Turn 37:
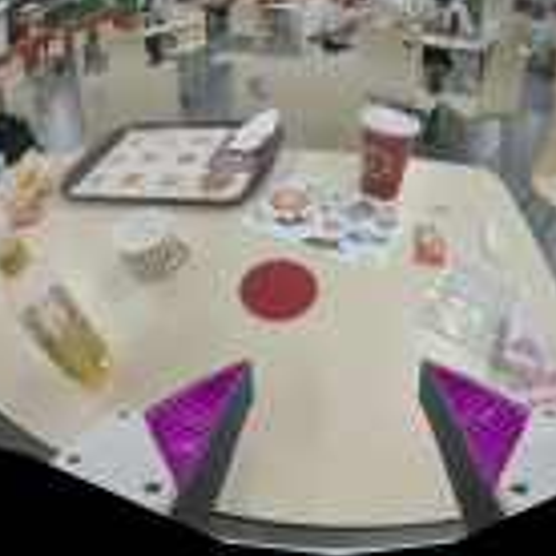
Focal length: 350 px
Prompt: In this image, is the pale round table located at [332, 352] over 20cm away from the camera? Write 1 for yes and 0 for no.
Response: 1

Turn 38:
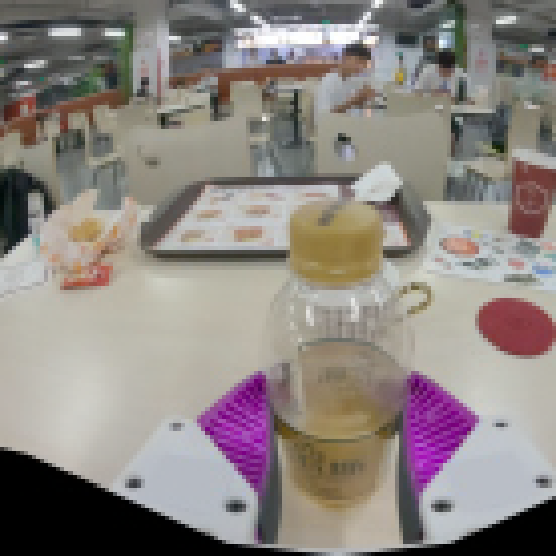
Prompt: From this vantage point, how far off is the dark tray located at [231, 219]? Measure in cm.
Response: ~55.6cm

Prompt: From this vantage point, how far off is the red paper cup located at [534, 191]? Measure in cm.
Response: ~39.6cm

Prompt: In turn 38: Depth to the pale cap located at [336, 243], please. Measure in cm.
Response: ~9.1cm

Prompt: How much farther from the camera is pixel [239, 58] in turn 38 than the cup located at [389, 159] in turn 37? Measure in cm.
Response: 589.8cm

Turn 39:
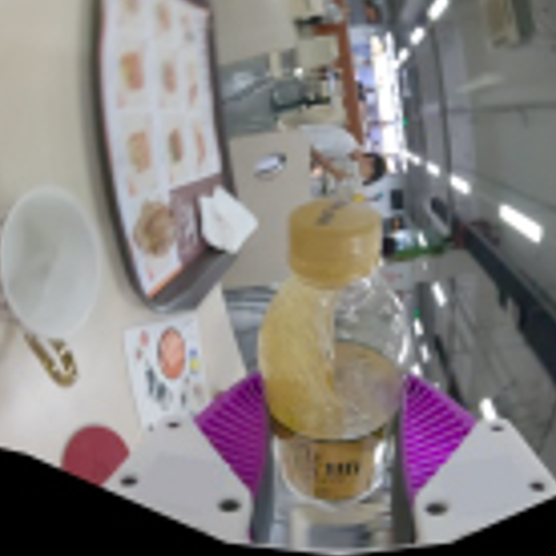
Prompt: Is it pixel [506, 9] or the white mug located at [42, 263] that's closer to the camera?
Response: the white mug located at [42, 263]

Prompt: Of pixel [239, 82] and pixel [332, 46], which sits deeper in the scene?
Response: pixel [332, 46]

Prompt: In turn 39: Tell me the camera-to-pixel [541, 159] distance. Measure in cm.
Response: ~332.3cm

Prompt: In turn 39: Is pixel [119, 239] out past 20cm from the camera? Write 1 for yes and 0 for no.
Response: 1

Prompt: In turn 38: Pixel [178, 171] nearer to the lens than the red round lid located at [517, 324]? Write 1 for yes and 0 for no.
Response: 0

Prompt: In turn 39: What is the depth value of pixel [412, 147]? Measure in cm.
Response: ~679.7cm

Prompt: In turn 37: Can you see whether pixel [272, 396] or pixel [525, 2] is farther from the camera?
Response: pixel [525, 2]

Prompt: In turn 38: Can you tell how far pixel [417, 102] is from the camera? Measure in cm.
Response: ~150.0cm

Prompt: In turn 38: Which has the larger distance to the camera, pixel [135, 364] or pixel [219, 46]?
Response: pixel [219, 46]

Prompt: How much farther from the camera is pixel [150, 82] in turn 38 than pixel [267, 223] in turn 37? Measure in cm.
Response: 512.5cm

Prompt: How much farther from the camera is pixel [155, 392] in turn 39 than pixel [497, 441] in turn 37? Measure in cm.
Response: 25.0cm

